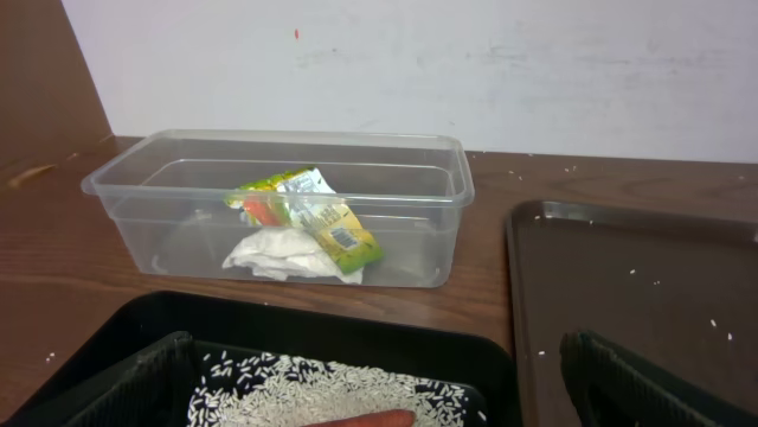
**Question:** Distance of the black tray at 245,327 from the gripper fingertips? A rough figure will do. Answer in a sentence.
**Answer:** Right now, the black tray at 245,327 is 216 millimeters from the gripper tips.

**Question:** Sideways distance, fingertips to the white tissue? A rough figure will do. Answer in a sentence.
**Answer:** Seen from the wrist camera, the white tissue is offset from the fingertips by 85 millimeters to the left.

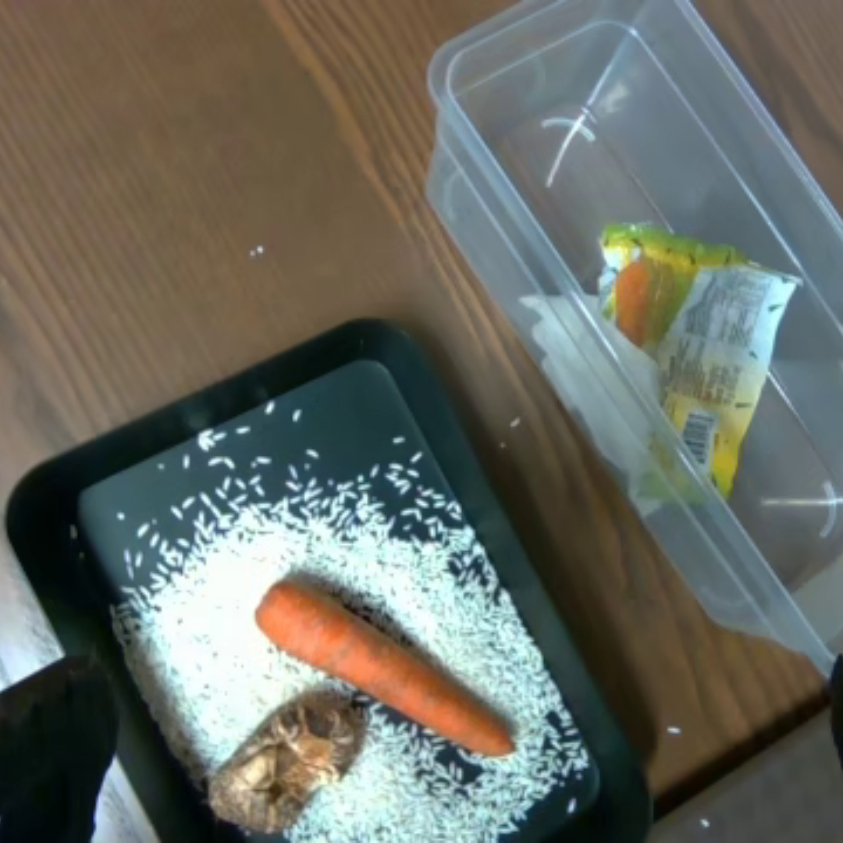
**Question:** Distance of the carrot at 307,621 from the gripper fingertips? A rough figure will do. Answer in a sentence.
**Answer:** Right now, the carrot at 307,621 is 252 millimeters from the gripper tips.

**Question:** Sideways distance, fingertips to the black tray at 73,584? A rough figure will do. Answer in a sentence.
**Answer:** Seen from the wrist camera, the black tray is offset from the fingertips by 177 millimeters to the left.

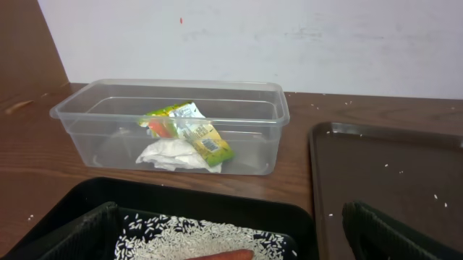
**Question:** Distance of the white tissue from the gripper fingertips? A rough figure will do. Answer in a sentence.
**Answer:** Right now, the white tissue is 254 millimeters from the gripper tips.

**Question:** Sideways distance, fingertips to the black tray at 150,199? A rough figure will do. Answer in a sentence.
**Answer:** Seen from the wrist camera, the black tray at 150,199 is offset from the fingertips by 99 millimeters to the left.

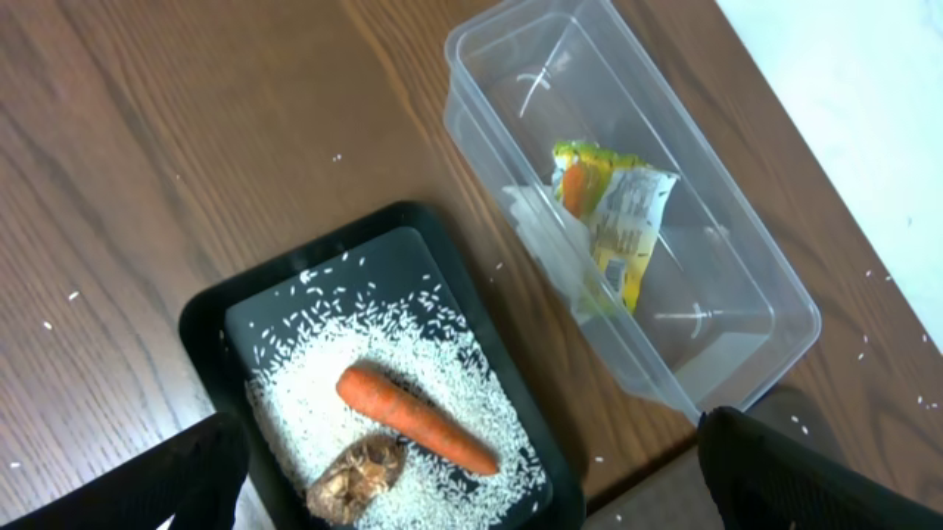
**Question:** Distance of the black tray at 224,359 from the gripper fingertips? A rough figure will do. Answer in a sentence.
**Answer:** Right now, the black tray is 302 millimeters from the gripper tips.

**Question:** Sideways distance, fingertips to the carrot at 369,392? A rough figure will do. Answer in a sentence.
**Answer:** Seen from the wrist camera, the carrot at 369,392 is offset from the fingertips by 73 millimeters to the left.

